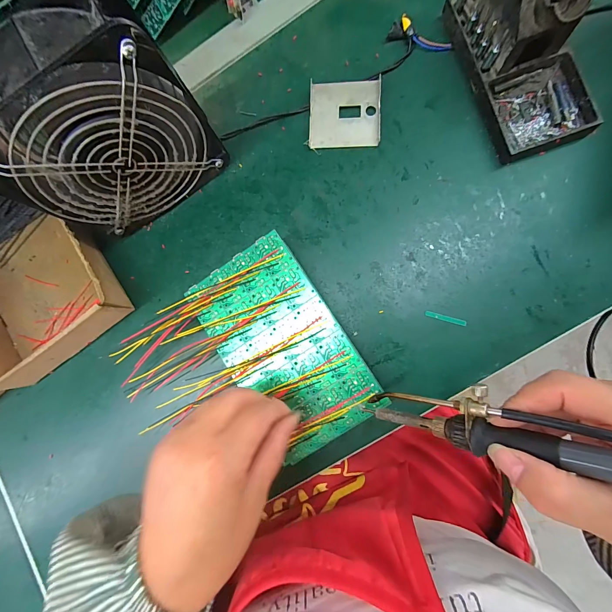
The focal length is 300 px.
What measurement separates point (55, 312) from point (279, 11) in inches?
15.88

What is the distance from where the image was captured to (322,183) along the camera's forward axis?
0.984ft

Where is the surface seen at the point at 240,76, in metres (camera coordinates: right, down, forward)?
(-0.070, -0.246, 0.325)

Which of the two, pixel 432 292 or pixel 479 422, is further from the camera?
pixel 432 292

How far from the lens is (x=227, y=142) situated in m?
0.318

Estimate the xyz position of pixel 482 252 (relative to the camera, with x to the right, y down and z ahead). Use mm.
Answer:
(159, -49, 273)

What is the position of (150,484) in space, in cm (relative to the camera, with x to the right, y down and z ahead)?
(-9.2, 10.5, 17.8)

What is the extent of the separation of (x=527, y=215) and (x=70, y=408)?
490mm

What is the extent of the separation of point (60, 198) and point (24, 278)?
0.536ft

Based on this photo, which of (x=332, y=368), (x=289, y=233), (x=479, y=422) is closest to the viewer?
(x=479, y=422)

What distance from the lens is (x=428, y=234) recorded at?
0.920ft

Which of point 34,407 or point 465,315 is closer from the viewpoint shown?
point 465,315

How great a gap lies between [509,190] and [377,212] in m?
0.120

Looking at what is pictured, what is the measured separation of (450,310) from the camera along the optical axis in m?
0.274

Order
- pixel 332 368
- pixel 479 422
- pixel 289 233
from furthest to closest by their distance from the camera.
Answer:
pixel 289 233 > pixel 332 368 > pixel 479 422

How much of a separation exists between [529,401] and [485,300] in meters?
0.135

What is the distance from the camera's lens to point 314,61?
0.312 m

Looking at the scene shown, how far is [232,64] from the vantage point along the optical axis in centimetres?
32.8

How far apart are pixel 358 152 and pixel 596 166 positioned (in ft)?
0.687

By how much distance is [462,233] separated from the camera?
0.910ft

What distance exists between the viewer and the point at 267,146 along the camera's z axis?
0.313 meters

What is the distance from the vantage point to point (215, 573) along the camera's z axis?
15.9 centimetres

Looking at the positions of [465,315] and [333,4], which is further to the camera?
[333,4]
